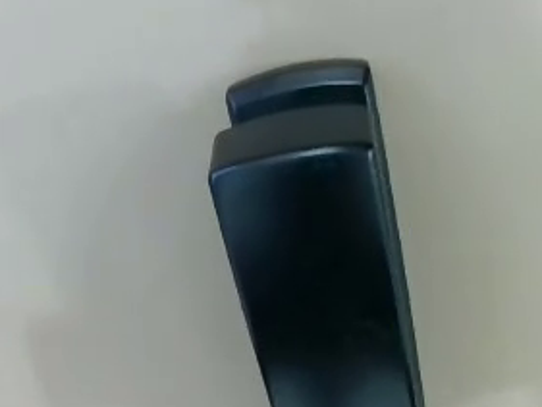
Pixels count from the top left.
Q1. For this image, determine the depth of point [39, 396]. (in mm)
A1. Depth: 187 mm.

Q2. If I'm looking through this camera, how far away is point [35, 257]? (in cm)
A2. 17.5 cm or so.

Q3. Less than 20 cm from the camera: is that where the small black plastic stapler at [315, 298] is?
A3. Yes.

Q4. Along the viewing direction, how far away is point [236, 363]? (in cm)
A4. Roughly 17.8 cm.

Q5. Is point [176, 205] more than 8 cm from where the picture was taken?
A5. Yes.

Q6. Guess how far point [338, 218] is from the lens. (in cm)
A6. 11.0 cm from the camera.

